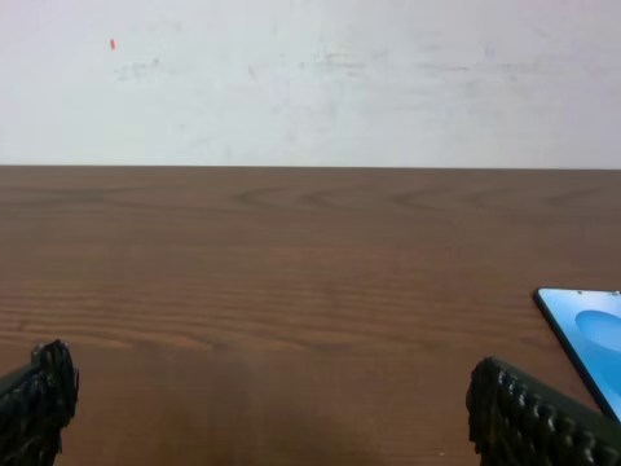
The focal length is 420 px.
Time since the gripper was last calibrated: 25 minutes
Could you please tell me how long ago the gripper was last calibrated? The gripper was last calibrated 25 minutes ago.
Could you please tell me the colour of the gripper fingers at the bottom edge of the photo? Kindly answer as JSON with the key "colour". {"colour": "black"}
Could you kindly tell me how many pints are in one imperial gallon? Eight pints
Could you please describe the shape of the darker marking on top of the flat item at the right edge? The marking looks rounded, like an oval.
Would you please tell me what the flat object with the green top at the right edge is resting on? The top of that object is actually blue, and it is resting on the brown wood-grain surface.
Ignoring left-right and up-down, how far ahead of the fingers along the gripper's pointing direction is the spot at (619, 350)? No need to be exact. Looks like 169 millimetres.
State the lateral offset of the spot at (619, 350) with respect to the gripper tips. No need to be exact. For the spot at (619, 350): 258 millimetres to the right.
